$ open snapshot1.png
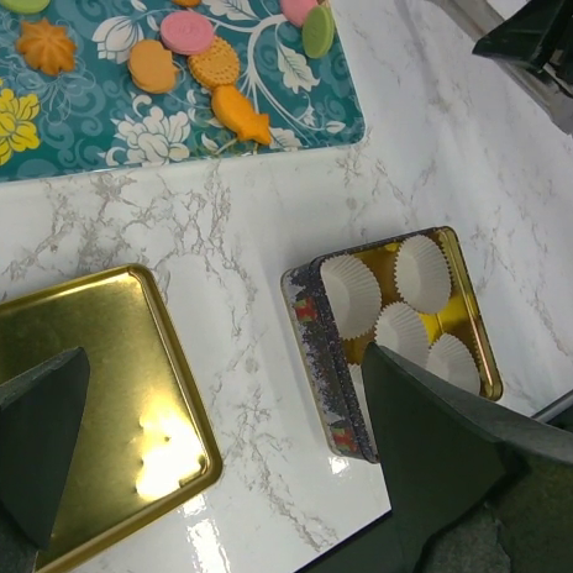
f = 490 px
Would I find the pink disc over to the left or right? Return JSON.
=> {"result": "left"}
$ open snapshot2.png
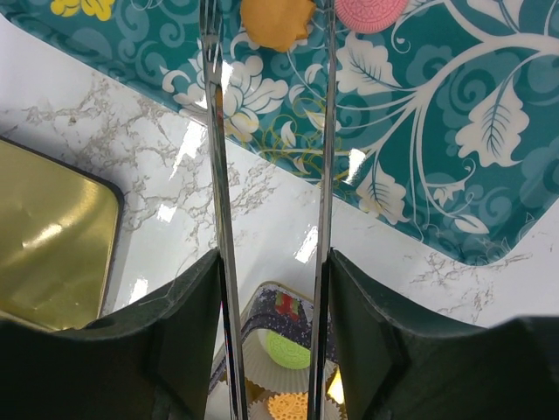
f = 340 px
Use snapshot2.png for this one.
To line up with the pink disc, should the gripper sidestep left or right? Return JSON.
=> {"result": "right"}
